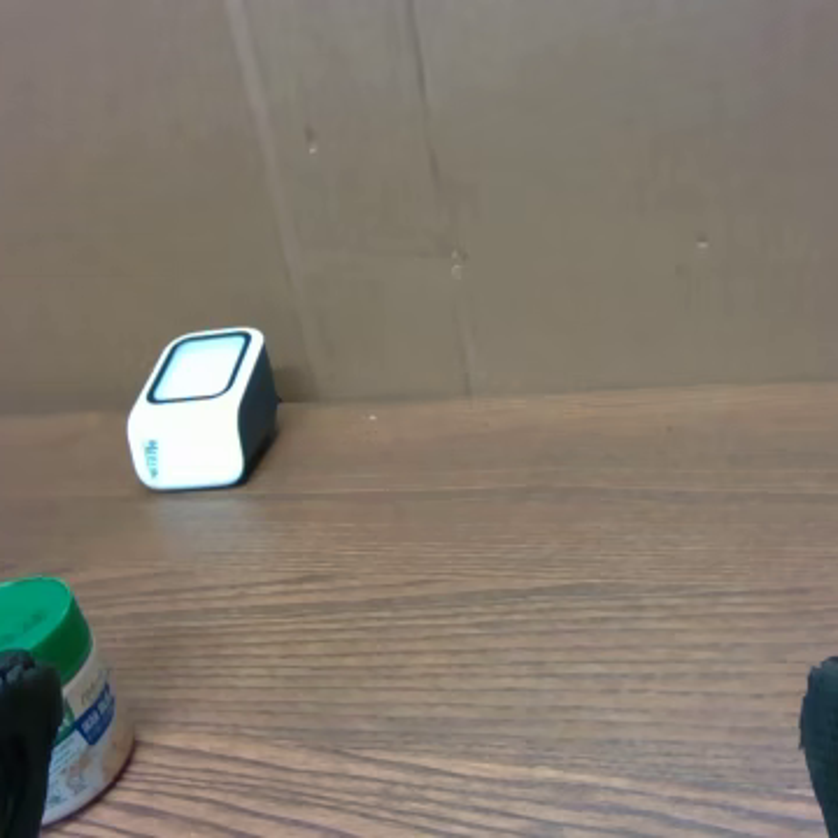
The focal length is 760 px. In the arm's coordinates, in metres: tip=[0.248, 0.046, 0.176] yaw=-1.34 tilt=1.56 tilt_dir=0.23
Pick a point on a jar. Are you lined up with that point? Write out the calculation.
Jar: pixel (24, 615)
Going straight down, the gripper lands: below the image
Error right in the image ≈ -0.193 m
Error up in the image ≈ 0.174 m
Image right, in the arm's axes = (cos(yaw), sin(yaw)) = (cos(-1.34), sin(-1.34)) = (0.229, -0.973)
Image up, in the arm's axes = (-sin(yaw), cos(yaw)) = (0.973, 0.229)
Move = error right × image right + error up × image up = -0.193 × (0.229, -0.973) + 0.174 × (0.973, 0.229) = (0.125, 0.228) m
Goal = tip + move = (0.248, 0.046) + (0.125, 0.228) = (0.373, 0.274) m
Distance to move = √(0.125² + 0.228²) = 0.260 m
Lined up (within 0.02 m)? 0.260 ≥ 0.02, so no
